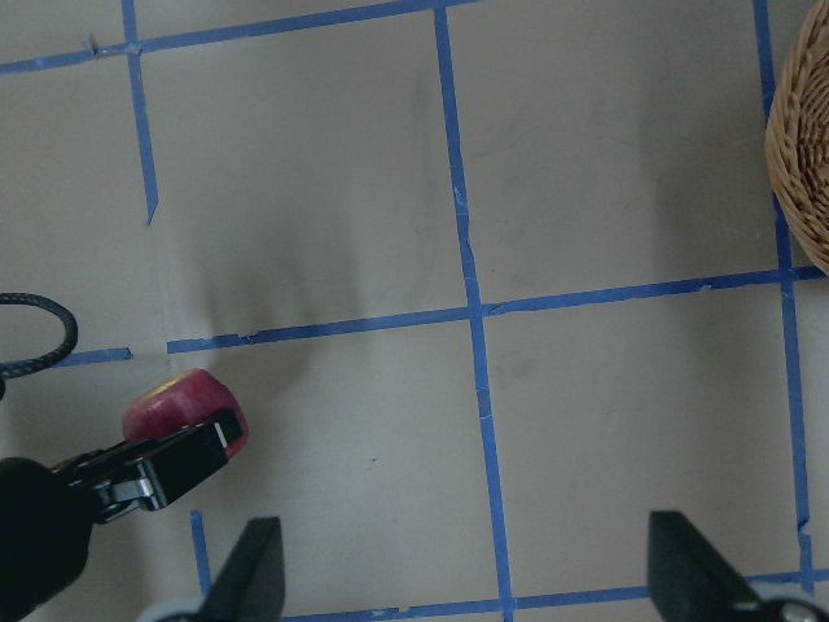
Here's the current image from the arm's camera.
How much left-right adjustment before the fingers are lined up with the wicker basket near (790,109)? In meters, please. -> 0.225 right
Please tell me if, in the camera image, the end effector must shift up or down to be aimed at the wicker basket near (790,109). -> up
how far in front of the tool tip is the wicker basket near (790,109), along the approach
In meters, please. Digits only. -> 0.240
